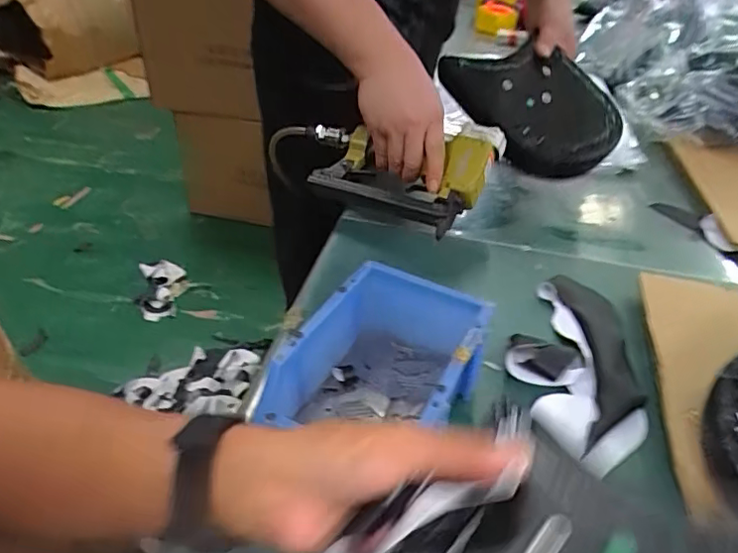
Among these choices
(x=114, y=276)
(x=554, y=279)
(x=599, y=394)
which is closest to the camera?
(x=599, y=394)

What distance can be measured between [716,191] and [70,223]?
6.577 ft

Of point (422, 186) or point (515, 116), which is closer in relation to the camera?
point (422, 186)

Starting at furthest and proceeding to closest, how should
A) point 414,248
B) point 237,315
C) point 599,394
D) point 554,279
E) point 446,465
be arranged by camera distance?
point 237,315 → point 414,248 → point 554,279 → point 599,394 → point 446,465

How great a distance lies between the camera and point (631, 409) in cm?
46.2

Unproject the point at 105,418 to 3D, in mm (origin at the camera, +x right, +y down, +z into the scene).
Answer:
(-139, 75, 294)

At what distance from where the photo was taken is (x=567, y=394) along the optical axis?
18.38 inches

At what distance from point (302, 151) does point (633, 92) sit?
0.611 meters

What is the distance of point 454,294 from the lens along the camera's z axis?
0.457 metres

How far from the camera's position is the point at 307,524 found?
26.1 cm

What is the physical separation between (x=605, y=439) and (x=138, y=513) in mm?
346

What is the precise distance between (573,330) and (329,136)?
1.236ft

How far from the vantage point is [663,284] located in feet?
1.856

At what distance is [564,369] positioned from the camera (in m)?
0.481

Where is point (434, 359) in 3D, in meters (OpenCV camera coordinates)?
(0.057, 0.072, 0.484)

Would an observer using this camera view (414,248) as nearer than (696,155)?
Yes

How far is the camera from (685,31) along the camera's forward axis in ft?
2.976

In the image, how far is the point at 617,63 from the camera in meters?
1.059

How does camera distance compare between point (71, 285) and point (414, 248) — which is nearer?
point (414, 248)

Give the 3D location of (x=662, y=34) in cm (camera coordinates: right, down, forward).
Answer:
(50.7, -42.0, 96.5)

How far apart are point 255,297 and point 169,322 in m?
0.252

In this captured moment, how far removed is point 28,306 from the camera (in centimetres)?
166.1

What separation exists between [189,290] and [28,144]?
1.306 m
